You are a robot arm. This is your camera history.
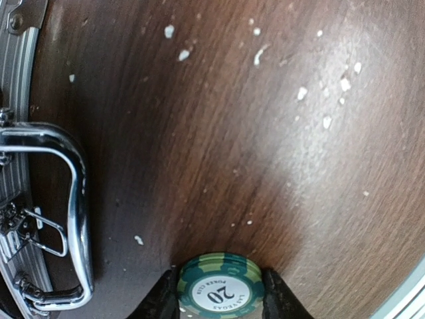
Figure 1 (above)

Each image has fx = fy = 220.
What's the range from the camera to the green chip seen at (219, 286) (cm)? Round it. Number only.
8
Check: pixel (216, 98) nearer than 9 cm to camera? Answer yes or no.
yes
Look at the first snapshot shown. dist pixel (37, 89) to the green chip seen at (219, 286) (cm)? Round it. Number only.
11
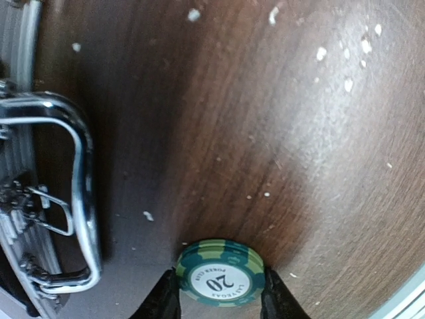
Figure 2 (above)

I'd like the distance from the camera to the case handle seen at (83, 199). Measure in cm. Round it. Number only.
8
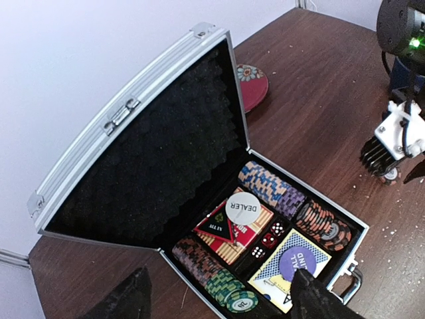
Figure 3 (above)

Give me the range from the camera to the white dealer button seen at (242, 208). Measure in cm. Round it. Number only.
29
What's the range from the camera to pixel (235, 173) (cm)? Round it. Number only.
32
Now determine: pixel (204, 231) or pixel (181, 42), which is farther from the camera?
pixel (204, 231)
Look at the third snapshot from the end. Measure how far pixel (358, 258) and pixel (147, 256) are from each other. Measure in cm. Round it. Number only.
10
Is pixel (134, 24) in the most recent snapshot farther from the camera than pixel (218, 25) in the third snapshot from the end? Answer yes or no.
yes
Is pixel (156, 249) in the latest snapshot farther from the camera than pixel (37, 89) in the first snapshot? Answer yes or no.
yes
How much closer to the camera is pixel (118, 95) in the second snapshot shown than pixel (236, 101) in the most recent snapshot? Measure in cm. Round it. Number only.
16
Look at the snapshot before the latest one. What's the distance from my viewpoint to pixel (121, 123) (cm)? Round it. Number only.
7
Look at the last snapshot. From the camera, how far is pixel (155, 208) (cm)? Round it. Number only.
25
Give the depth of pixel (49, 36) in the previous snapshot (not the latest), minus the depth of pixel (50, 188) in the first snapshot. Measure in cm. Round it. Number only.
-2
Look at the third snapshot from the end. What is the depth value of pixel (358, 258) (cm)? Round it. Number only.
9
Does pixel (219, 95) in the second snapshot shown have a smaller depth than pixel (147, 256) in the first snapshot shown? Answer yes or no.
yes
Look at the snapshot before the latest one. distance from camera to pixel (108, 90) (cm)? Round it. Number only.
7
